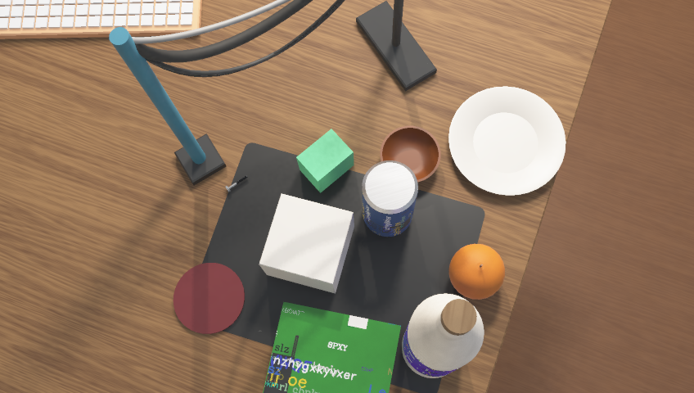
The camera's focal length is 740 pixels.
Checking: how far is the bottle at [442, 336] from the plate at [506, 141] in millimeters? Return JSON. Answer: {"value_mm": 394}
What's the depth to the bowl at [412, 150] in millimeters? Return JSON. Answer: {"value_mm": 1005}
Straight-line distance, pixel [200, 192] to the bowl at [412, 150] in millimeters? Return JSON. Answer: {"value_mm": 293}
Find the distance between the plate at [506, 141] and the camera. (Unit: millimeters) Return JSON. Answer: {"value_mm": 1005}
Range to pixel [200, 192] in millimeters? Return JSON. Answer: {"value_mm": 1002}
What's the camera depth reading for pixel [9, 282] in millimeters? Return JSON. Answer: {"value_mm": 974}
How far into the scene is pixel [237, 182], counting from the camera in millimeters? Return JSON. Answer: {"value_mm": 997}
